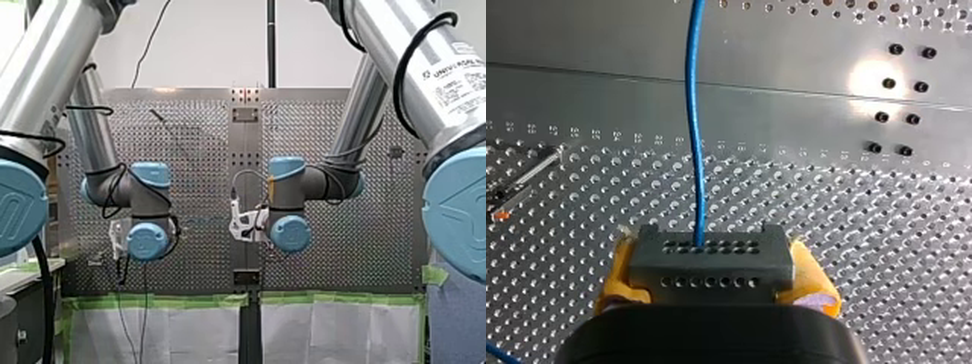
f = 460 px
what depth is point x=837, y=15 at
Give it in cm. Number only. 41.4
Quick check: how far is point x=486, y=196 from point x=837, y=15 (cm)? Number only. 32.4
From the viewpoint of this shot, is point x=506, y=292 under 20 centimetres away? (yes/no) no
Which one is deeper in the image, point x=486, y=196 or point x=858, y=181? point x=858, y=181
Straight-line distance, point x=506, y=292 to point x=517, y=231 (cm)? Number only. 7.3
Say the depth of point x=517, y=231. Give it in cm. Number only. 45.3
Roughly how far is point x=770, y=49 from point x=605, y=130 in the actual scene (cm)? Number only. 17.1
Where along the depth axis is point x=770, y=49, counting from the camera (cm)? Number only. 41.8
